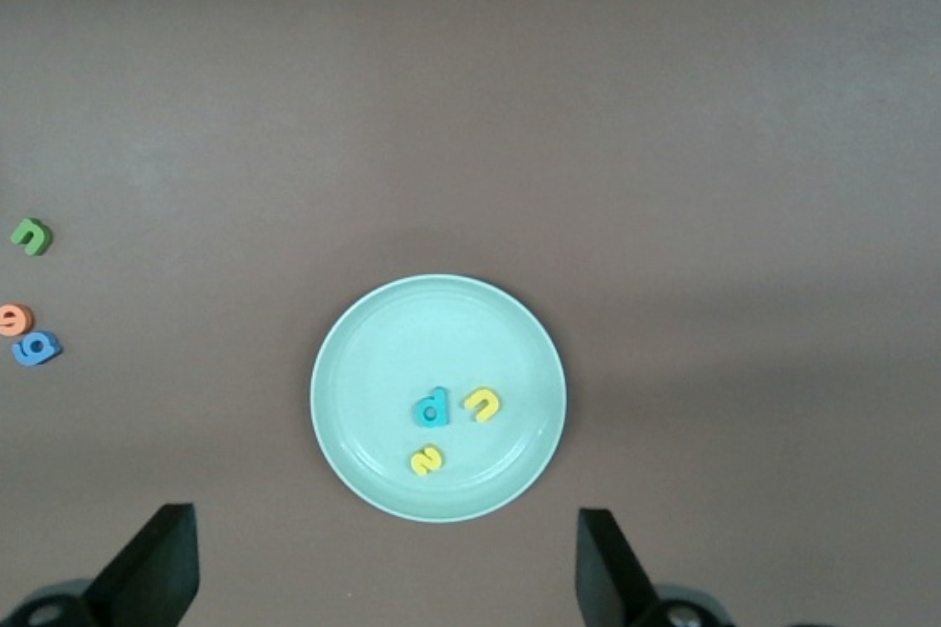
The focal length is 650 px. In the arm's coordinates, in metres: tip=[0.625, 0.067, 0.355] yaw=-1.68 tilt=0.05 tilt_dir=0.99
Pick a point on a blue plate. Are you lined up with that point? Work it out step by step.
Blue plate: pixel (425, 341)
Going straight down, the gripper lands at: (437, 320)
Error right in the picture ≈ -0.009 m
Error up in the picture ≈ -0.017 m
Picture right, in the arm's axes = (cos(yaw), sin(yaw)) = (cos(-1.68), sin(-1.68)) = (-0.109, -0.994)
Picture up, in the arm's axes = (-sin(yaw), cos(yaw)) = (0.994, -0.109)
Move = error right · picture right + error up · picture up = -0.009 · (-0.109, -0.994) + (-0.017) · (0.994, -0.109) = (-0.016, 0.011) m
Target = tip + move = (0.625, 0.067) + (-0.016, 0.011) = (0.609, 0.078) m
Length of the move = √((-0.016)² + 0.011²) = 0.019 m
Lined up (within 0.02 m)? 0.019 < 0.02, so yes
